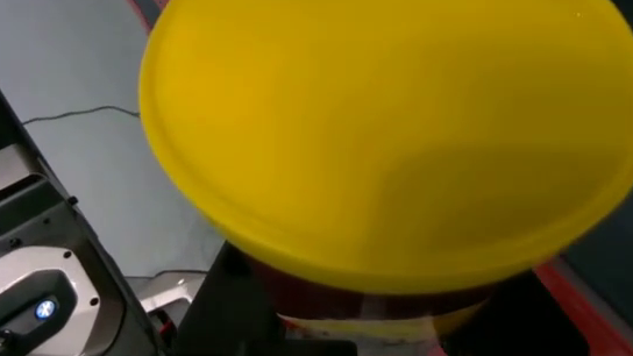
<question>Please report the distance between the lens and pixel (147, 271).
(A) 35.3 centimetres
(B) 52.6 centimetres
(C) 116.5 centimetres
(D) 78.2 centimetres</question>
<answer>C</answer>
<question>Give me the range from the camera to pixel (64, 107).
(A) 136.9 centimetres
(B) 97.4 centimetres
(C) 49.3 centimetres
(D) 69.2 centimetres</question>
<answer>A</answer>
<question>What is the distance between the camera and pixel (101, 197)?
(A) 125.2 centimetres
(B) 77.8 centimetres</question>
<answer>A</answer>
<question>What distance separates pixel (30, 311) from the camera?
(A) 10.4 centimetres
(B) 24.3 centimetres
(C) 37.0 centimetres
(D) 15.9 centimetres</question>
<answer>C</answer>
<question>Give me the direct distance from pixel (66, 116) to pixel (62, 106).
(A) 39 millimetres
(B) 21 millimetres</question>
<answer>A</answer>
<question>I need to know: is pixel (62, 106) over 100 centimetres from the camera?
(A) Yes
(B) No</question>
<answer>A</answer>
